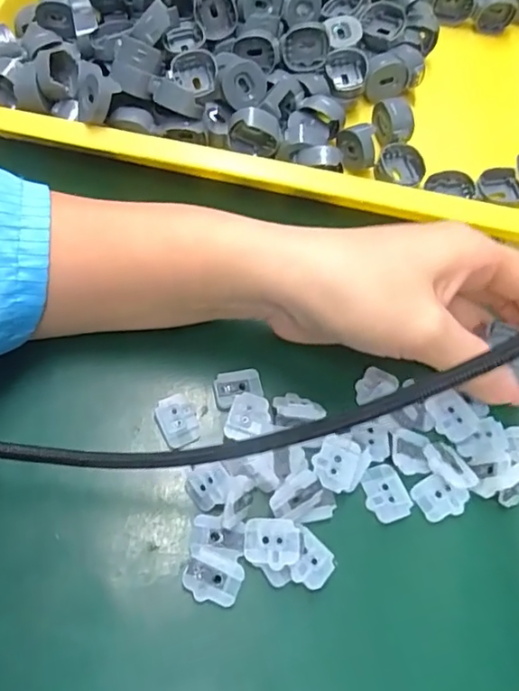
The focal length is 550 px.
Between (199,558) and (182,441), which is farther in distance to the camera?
(182,441)

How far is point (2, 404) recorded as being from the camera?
23.7 centimetres

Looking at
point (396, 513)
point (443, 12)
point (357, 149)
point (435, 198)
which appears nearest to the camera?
point (396, 513)

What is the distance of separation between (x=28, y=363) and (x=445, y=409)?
188 millimetres

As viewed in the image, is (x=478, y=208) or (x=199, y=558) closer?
(x=199, y=558)

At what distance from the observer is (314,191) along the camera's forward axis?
0.885 feet

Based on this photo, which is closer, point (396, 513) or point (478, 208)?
point (396, 513)

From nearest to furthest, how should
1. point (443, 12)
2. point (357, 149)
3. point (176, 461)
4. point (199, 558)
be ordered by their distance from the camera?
point (176, 461) < point (199, 558) < point (357, 149) < point (443, 12)

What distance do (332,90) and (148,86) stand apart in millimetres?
110

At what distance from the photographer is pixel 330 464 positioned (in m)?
0.237

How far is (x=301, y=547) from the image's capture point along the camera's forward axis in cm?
22.2

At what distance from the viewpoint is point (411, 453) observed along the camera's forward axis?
244 millimetres

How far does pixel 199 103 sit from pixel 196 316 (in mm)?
128

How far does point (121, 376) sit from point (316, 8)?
0.257 metres

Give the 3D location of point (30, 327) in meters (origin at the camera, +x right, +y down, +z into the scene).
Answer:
(-0.096, -0.008, 0.222)

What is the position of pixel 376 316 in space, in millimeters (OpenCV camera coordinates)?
(41, -12, 201)

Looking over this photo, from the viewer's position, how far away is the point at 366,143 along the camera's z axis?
299 mm

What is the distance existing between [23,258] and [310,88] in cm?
20.6

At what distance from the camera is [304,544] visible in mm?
223

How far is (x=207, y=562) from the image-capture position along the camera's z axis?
21.8 centimetres

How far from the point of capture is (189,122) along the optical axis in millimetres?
288

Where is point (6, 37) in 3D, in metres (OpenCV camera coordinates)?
(-0.146, -0.178, 0.287)

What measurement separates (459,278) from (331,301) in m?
0.055
